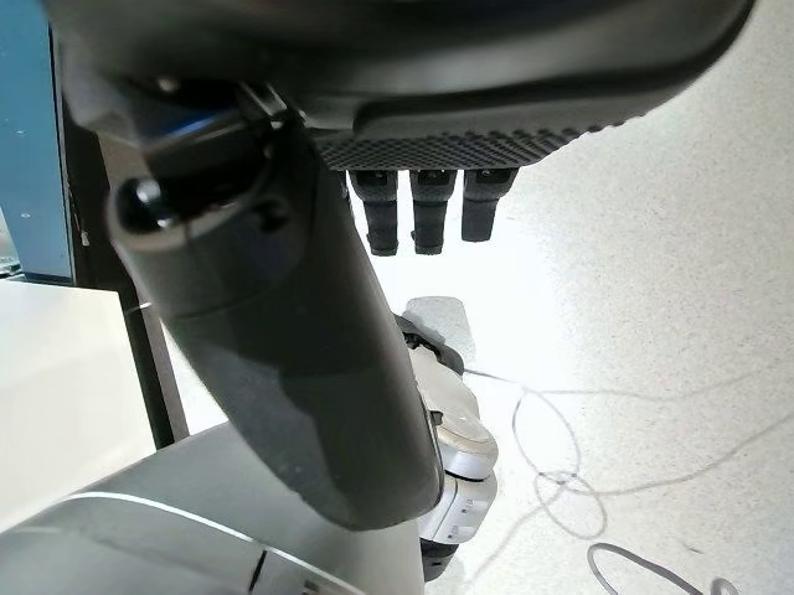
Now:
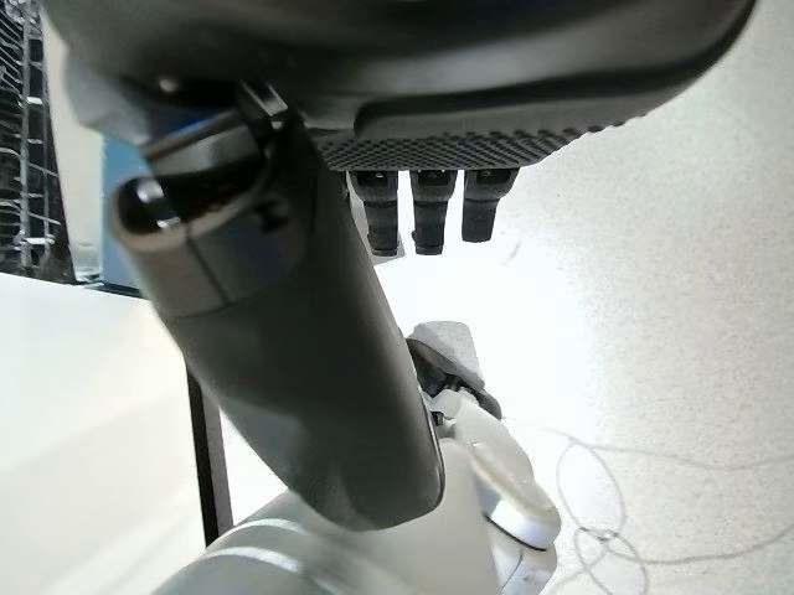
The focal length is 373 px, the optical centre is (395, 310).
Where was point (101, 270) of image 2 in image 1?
[19, 260]
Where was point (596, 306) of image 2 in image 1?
[547, 252]
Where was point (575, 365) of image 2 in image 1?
[531, 311]
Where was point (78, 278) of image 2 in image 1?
[1, 270]
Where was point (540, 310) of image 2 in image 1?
[494, 261]
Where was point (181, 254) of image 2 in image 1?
on the gripper
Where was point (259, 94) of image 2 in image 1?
on the gripper
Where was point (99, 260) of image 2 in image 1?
[14, 248]
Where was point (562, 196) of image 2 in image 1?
hidden
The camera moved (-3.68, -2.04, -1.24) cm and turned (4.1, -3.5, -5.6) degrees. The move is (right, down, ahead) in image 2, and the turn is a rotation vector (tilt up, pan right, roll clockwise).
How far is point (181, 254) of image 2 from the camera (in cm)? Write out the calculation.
In image 1: it moves with the camera, so can't triangulate
Estimated depth ≈ 4.7 cm
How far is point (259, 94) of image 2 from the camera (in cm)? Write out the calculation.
In image 1: it moves with the camera, so can't triangulate
Estimated depth ≈ 5.0 cm
